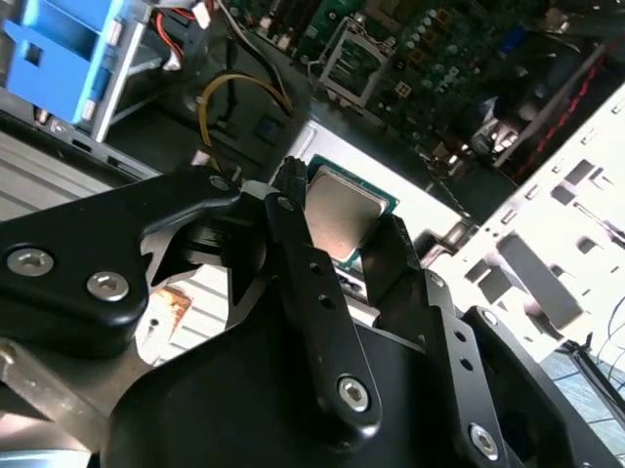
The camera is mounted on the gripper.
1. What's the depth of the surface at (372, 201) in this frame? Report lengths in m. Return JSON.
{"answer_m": 0.146}
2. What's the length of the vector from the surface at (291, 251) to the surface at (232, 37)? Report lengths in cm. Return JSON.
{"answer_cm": 30.8}
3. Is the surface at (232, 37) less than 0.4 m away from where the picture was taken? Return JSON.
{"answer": true}
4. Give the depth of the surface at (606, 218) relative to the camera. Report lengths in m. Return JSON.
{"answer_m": 0.451}
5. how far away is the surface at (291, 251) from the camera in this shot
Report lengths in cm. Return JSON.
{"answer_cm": 9.2}
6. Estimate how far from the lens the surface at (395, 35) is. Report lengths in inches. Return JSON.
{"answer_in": 13.4}
